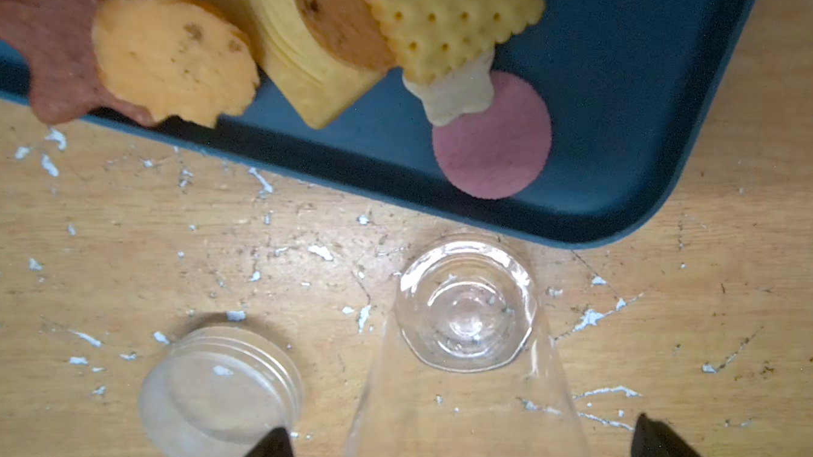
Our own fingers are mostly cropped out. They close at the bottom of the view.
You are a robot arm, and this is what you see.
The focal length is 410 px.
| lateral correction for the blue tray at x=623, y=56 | right |
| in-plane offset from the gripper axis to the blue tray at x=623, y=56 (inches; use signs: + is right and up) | (2.2, 2.8) |
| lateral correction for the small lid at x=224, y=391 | left |
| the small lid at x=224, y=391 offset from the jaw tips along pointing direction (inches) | 2.8 |
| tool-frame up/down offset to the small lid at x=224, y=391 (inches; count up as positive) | -2.5 |
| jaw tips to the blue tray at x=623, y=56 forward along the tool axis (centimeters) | 8.6 |
